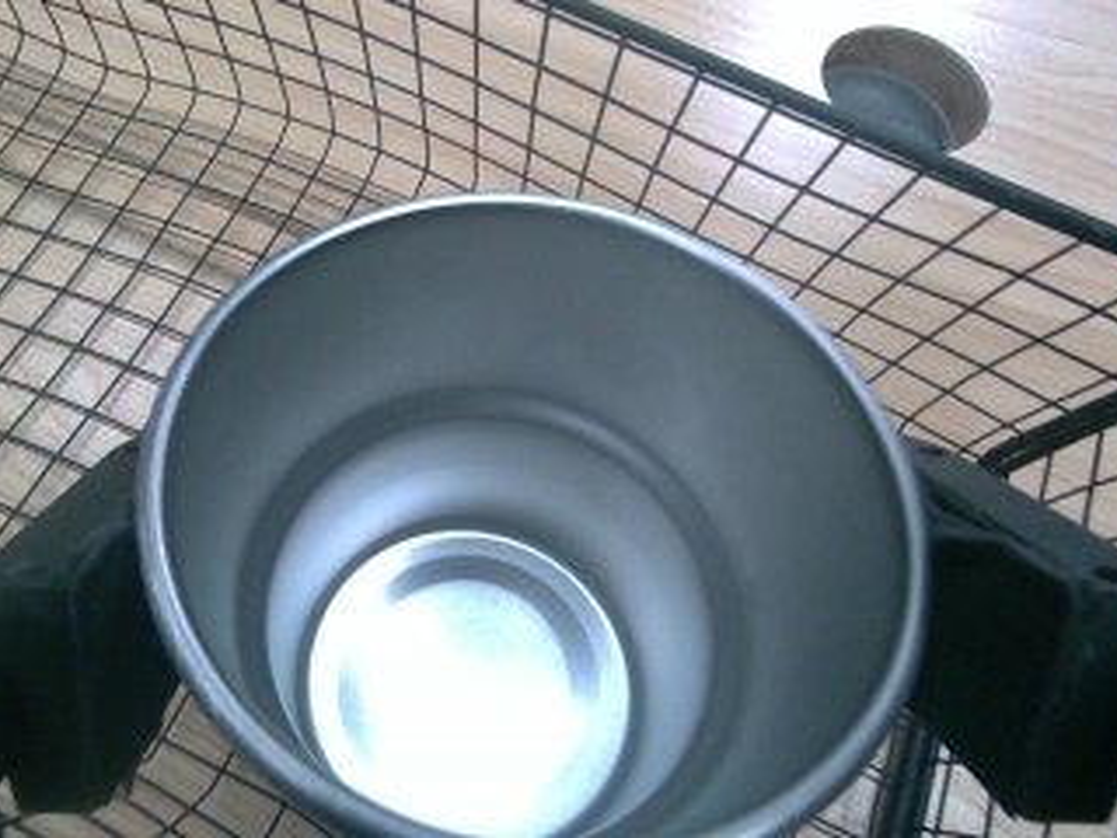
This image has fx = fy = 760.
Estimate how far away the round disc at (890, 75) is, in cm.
22.7
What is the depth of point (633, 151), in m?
0.211
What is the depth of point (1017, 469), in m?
0.168
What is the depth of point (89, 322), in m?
0.180
